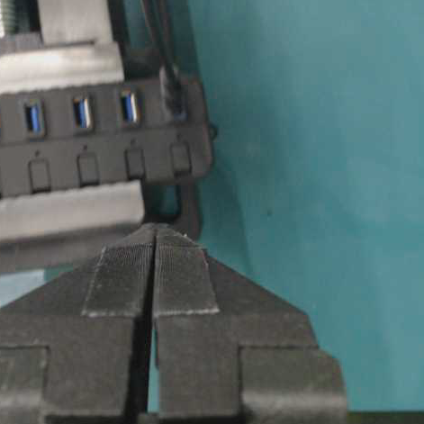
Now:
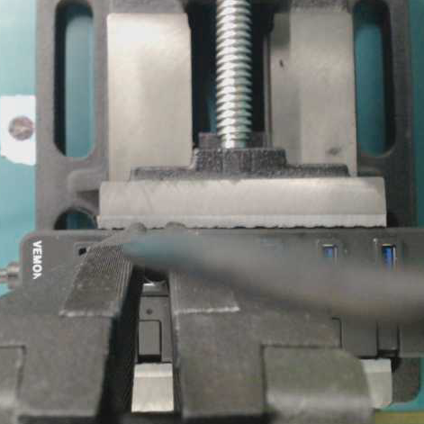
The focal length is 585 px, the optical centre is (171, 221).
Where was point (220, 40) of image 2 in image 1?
out of view
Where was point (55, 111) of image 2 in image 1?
out of view
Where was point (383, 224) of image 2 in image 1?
[121, 79]
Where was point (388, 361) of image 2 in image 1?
[136, 181]
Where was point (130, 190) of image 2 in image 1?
out of view
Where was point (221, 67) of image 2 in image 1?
out of view
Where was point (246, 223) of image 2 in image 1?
[11, 90]
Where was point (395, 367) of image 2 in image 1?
[176, 216]
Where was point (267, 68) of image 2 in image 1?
out of view
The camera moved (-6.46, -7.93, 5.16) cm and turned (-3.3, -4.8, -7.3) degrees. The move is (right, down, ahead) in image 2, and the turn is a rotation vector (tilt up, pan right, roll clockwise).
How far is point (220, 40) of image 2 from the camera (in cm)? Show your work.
Match in image 1: out of view, so can't triangulate
Estimated depth ≈ 21.8 cm
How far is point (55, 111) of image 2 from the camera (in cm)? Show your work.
Match in image 1: out of view, so can't triangulate
Estimated depth ≈ 24.8 cm
